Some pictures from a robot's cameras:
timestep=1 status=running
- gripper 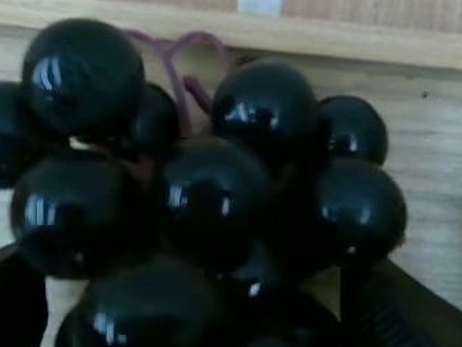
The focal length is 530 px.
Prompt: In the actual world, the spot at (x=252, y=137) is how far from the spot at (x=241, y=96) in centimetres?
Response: 0.7 centimeters.

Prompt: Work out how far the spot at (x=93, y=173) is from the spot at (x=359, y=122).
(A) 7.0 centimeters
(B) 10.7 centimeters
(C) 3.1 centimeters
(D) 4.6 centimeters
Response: D

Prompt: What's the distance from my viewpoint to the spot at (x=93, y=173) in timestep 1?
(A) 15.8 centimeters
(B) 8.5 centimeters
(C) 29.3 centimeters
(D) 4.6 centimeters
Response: B

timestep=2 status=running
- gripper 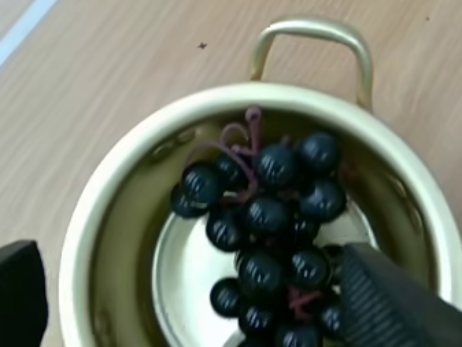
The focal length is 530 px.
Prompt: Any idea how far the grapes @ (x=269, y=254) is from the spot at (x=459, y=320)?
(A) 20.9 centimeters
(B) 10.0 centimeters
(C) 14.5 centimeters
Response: C

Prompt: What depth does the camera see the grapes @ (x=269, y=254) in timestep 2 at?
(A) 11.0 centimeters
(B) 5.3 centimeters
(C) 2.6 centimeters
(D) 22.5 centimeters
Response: D

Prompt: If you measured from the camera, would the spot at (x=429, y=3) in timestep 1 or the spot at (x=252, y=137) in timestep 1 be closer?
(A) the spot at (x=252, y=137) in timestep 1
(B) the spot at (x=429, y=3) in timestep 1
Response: A

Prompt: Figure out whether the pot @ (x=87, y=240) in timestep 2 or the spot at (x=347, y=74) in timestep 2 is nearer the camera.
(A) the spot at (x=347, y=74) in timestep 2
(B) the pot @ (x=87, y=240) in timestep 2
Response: B

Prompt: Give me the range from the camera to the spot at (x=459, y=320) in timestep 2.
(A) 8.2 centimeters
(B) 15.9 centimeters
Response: A

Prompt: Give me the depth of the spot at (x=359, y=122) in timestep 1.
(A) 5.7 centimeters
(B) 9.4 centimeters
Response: B

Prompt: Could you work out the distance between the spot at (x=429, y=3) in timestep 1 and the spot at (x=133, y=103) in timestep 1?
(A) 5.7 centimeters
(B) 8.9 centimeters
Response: B

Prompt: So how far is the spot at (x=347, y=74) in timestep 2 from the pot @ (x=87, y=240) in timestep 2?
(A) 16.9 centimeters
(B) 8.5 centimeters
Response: A

